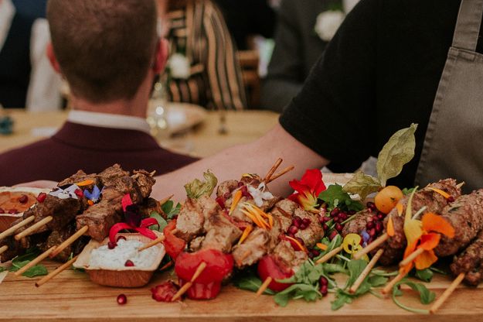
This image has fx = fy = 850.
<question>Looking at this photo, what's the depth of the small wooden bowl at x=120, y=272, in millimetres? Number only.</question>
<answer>856</answer>
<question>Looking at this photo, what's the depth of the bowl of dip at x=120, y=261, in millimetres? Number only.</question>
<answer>864</answer>
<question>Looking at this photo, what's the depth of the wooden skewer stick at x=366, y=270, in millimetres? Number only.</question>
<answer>855</answer>
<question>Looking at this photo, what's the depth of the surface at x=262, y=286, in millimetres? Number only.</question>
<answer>852</answer>
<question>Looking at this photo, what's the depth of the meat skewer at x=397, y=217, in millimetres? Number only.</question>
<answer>876</answer>
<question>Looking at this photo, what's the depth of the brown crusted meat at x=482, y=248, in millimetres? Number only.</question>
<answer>863</answer>
